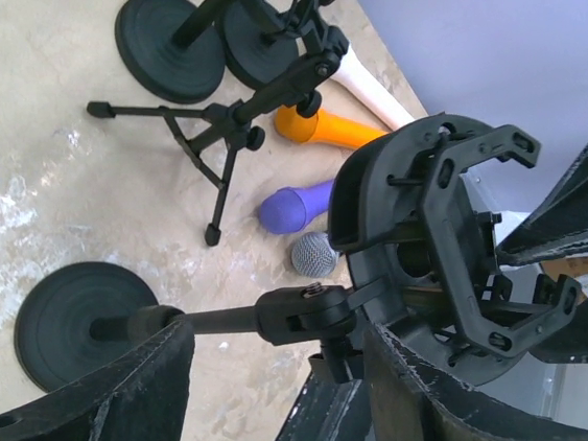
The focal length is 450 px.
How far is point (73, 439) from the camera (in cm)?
6.7
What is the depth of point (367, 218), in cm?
15.7
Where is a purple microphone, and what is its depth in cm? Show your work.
Location: (292, 206)
Endpoints: (294, 188), (301, 230)
Apparent span = sqrt((301 - 294)^2 + (230 - 188)^2) = 43 px
Real span ≈ 4.4 cm
Depth = focal length * real span / apparent span = 450 * 4.4 / 43 = 46.0 cm
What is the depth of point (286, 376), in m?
0.48
